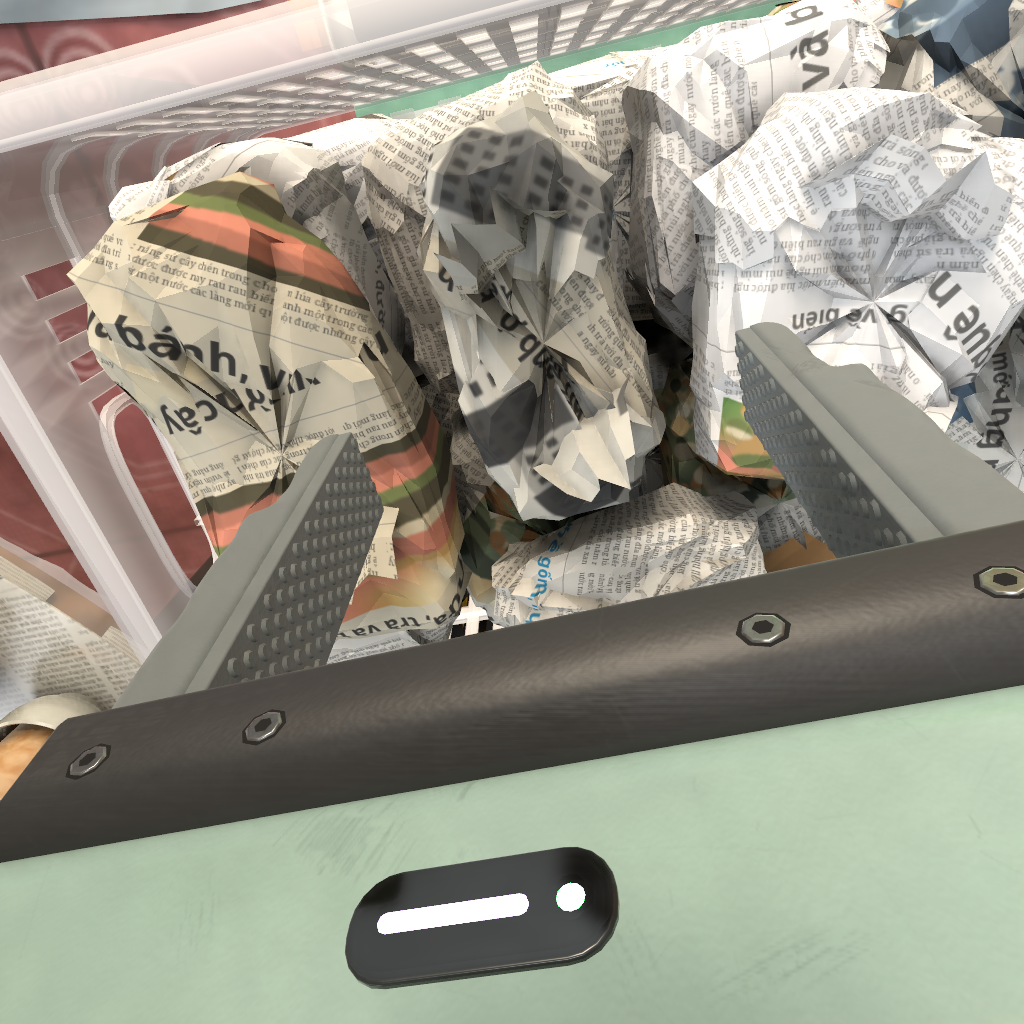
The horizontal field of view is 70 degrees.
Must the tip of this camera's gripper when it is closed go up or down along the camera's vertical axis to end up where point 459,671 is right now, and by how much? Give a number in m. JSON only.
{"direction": "down", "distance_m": 0.038}

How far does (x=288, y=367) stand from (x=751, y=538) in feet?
0.615

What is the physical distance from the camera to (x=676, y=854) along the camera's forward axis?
50mm

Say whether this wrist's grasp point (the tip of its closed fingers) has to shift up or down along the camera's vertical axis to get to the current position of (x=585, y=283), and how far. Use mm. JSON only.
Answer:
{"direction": "up", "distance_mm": 54}

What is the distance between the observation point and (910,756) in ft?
0.168

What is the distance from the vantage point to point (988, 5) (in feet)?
0.796

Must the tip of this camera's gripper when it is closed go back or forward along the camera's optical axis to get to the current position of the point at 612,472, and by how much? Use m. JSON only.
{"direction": "forward", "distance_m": 0.068}

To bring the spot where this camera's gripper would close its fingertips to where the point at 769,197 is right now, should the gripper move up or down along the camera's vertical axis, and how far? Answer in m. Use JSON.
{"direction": "up", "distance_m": 0.075}

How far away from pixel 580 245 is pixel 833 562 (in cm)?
18.3

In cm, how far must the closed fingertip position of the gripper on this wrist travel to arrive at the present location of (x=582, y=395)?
7.9

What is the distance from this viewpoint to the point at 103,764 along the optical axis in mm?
77

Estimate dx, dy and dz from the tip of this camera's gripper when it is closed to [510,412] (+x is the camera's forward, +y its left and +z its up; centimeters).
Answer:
(7.4, 0.9, 1.4)

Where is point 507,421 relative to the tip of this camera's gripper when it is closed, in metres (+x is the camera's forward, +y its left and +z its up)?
(0.076, 0.010, 0.011)

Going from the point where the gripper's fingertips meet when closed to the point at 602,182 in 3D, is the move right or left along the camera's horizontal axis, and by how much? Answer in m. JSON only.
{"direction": "right", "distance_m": 0.020}

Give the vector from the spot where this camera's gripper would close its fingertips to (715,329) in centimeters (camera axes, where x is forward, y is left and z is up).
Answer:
(6.8, -6.1, 4.1)

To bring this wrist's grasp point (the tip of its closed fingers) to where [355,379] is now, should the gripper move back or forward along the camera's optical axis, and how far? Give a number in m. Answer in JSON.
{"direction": "forward", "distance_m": 0.072}

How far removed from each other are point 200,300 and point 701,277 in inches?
6.80

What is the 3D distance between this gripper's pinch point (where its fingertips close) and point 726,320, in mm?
100

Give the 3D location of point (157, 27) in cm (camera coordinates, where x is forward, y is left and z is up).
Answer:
(59.1, 28.6, 39.1)

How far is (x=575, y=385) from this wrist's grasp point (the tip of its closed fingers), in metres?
0.078
